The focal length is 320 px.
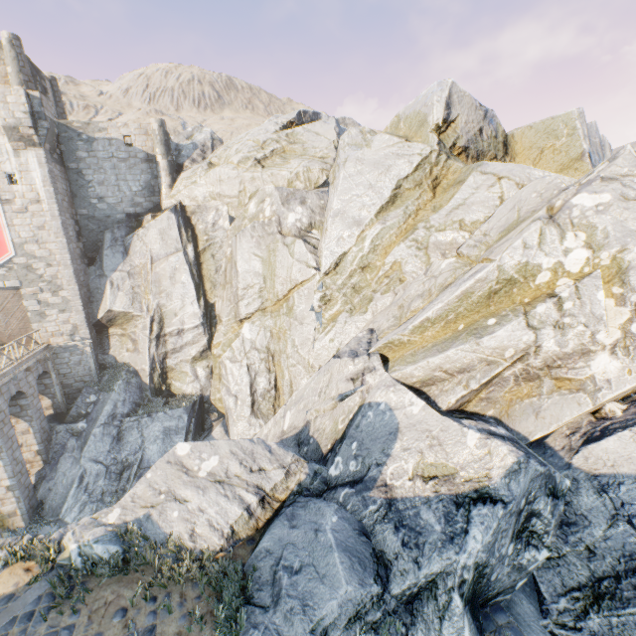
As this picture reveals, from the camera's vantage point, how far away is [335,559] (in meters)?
5.12

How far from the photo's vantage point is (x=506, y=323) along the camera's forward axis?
6.96 metres

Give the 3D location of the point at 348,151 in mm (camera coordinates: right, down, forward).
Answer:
(1595, -8759, 16734)

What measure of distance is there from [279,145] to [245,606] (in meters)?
23.9

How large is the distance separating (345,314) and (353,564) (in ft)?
31.3

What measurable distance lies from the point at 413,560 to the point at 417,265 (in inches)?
404

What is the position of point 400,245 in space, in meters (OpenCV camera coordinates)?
(3.51, -3.05, 13.47)

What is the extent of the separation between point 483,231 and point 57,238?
2382cm

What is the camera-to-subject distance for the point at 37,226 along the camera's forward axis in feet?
63.9

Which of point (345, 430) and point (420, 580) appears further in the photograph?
point (345, 430)

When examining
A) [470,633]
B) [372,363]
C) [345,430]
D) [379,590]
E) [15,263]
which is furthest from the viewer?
[15,263]

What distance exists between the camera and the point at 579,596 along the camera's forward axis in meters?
4.94

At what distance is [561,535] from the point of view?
5.27m

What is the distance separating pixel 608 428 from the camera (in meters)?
5.55

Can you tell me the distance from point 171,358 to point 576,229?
69.8ft

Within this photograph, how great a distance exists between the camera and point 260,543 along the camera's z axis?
6188 mm

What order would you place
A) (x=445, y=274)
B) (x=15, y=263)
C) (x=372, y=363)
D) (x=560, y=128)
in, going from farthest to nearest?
(x=15, y=263), (x=560, y=128), (x=445, y=274), (x=372, y=363)

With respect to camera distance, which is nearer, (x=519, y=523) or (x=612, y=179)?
(x=519, y=523)

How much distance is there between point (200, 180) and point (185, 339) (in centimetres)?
1120

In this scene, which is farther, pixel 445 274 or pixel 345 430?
pixel 445 274

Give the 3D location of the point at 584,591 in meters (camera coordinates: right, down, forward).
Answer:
(4.14, 4.25, 4.93)

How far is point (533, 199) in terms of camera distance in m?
9.17

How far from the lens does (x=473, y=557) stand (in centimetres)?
440
